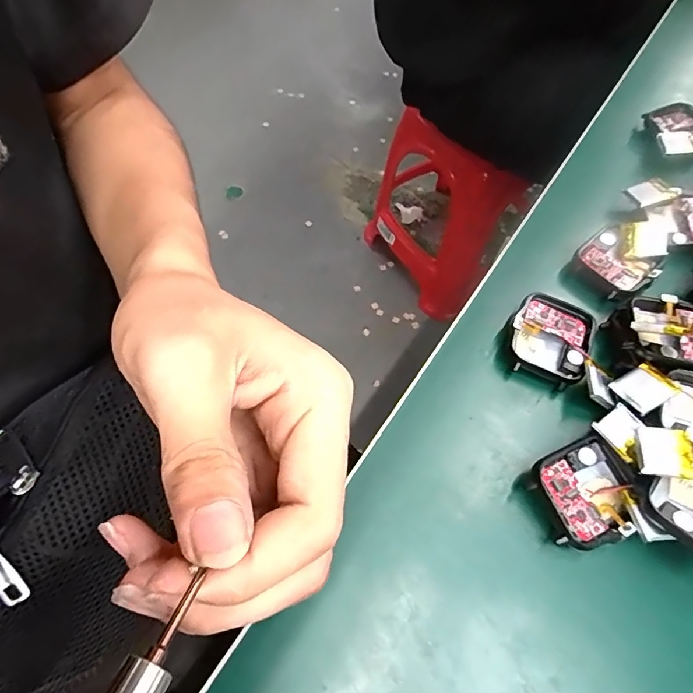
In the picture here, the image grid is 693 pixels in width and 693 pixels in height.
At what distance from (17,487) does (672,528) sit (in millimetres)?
285

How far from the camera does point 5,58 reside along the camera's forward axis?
0.22 metres

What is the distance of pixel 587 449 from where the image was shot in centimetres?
19.1

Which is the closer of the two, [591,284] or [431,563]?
[431,563]

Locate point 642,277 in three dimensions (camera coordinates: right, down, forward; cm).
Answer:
(15.6, -3.7, 23.8)

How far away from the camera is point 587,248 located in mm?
247

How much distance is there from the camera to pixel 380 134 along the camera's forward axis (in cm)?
131.5

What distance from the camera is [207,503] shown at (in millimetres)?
114

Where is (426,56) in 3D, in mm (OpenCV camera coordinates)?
(107, -389, 608)

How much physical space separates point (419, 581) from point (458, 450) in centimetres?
5.7

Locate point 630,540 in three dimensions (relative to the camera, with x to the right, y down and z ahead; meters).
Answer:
(0.113, 0.077, 0.180)

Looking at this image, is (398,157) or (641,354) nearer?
(641,354)

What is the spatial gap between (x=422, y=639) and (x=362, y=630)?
0.02 meters

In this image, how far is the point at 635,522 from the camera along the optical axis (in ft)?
0.58

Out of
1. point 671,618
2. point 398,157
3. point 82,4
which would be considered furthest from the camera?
point 398,157

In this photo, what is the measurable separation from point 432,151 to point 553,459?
764mm

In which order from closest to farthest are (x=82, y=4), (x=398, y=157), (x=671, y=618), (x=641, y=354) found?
(x=671, y=618), (x=641, y=354), (x=82, y=4), (x=398, y=157)

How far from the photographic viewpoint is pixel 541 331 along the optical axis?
0.23m

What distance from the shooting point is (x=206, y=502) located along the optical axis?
0.373ft

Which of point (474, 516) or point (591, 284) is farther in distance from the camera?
point (591, 284)

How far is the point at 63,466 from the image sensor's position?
22.9cm

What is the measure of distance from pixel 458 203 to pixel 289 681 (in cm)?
81.4

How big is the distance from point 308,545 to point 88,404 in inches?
7.20
